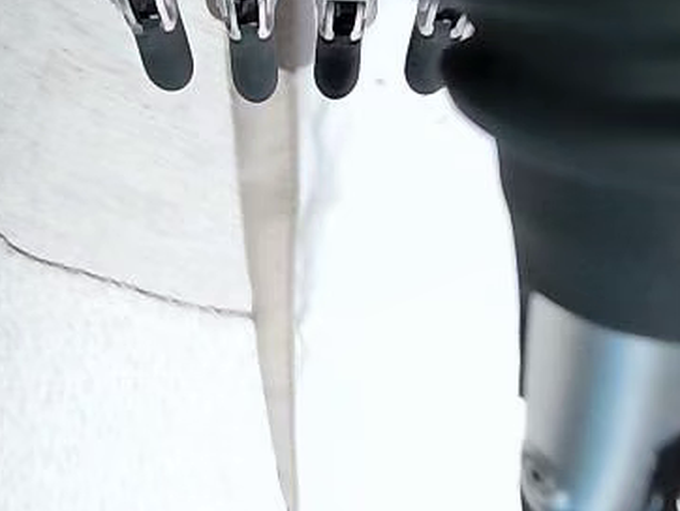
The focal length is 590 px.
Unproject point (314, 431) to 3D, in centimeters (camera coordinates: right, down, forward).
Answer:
(-1.8, 11.7, 39.9)

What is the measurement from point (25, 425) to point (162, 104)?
0.662 ft

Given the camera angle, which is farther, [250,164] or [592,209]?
[250,164]

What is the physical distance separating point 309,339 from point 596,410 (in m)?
0.272

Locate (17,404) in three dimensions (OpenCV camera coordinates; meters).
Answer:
(-0.180, 0.084, 0.311)

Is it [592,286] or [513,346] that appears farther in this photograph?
[513,346]

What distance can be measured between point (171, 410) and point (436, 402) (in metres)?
0.175

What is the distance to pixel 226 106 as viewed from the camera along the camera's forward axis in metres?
0.279

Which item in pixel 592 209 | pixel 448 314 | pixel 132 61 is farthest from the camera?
pixel 448 314

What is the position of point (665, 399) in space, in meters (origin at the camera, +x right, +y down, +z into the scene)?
(0.040, 0.018, 0.080)

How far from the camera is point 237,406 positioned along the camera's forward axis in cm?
38.8

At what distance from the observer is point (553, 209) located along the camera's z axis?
73mm

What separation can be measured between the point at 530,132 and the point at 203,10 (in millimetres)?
227

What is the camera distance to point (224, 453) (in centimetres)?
40.3

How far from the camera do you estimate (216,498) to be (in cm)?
42.3

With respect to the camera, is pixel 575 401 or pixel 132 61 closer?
pixel 575 401

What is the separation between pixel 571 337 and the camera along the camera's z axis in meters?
0.081

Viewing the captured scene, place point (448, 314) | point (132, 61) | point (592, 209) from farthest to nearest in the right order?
point (448, 314), point (132, 61), point (592, 209)

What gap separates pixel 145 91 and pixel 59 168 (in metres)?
0.056

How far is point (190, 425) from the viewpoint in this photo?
37.6 cm

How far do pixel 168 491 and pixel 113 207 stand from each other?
0.220 meters

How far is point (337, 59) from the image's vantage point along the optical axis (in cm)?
16.6

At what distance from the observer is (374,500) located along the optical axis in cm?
45.9
